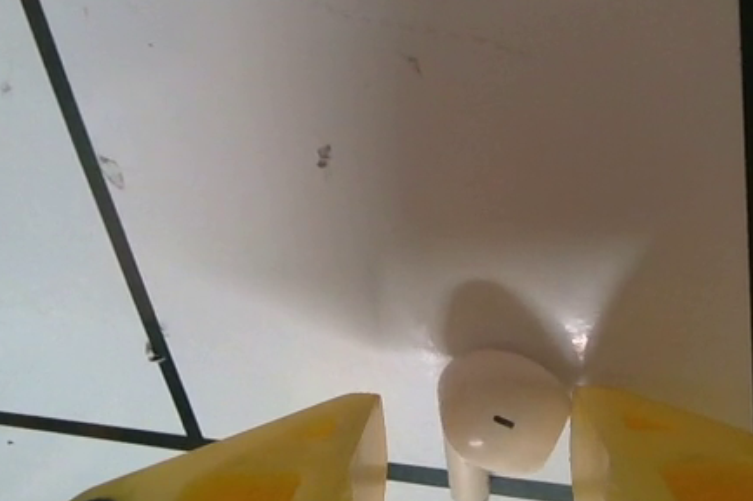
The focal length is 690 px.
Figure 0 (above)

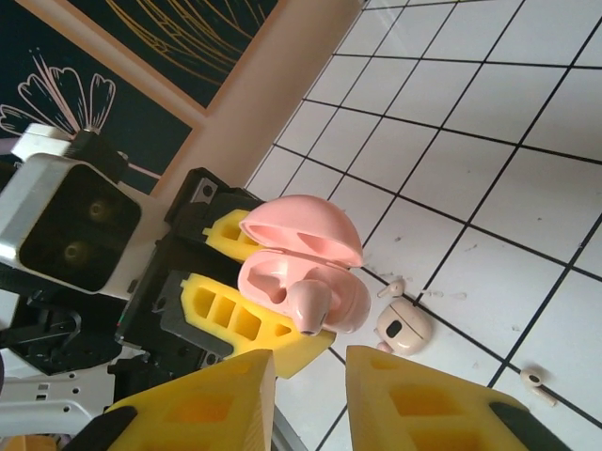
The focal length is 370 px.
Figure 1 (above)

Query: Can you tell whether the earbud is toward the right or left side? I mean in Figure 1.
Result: right
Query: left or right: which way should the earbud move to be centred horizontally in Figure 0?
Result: left
